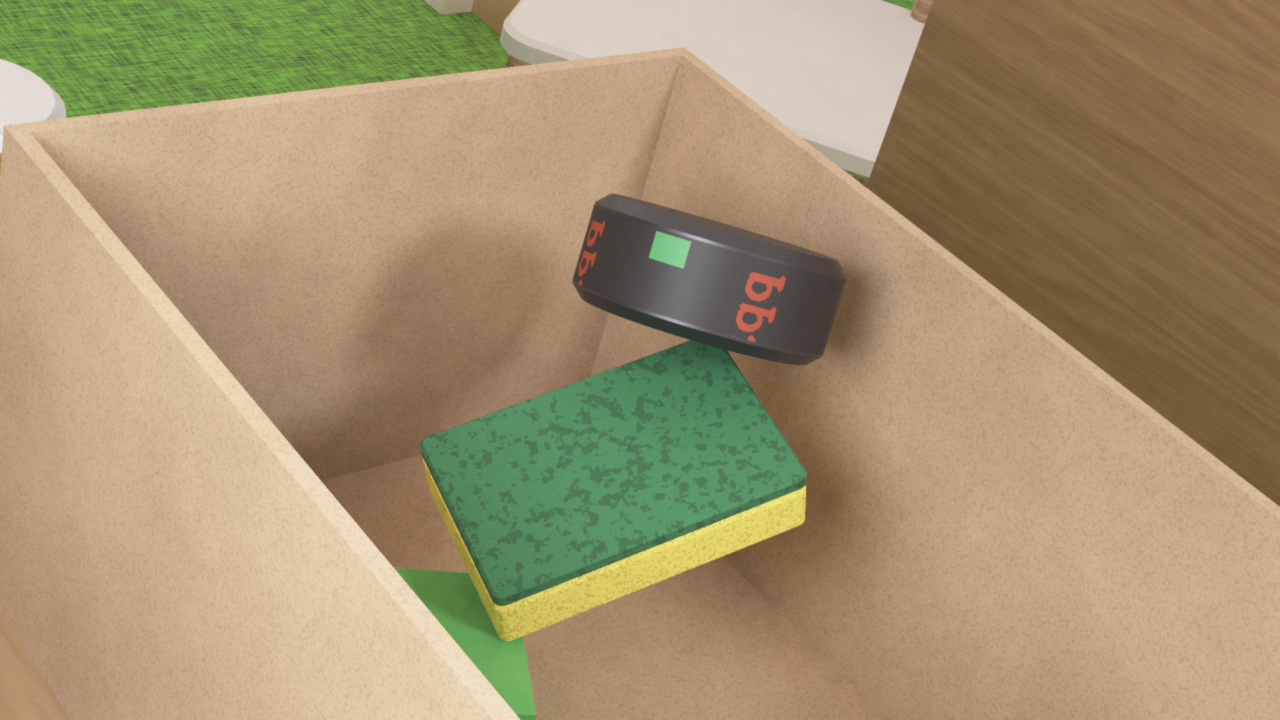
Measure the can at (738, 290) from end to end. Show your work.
Real span ≈ 8.2 cm
Edge pixels: (583, 244), (833, 319)
Apparent span = √((833 − 583)² + (319 − 244)²) = 261 px
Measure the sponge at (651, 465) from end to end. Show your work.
Real span ≈ 10.6 cm
Edge pixels: (455, 544), (770, 418)
Apparent span = √((770 − 455)² + (544 − 418)²) = 339 px
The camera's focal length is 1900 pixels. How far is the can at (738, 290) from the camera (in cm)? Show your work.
Distance from the camera = focal length × real span / apparent span = 1900 × 8.2 / 261 = 59.7 cm
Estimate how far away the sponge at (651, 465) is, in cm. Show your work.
Distance from the camera = focal length × real span / apparent span = 1900 × 10.6 / 339 = 59.4 cm
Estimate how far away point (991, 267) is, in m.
1.13
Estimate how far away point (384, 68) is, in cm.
279.1
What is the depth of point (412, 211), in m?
0.66
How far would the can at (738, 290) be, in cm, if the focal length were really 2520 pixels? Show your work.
Distance from the camera = focal length × real span / apparent span = 2520 × 8.2 / 261 = 79.2 cm
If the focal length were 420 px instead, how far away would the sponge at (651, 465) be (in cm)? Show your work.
Distance from the camera = focal length × real span / apparent span = 420 × 10.6 / 339 = 13.1 cm
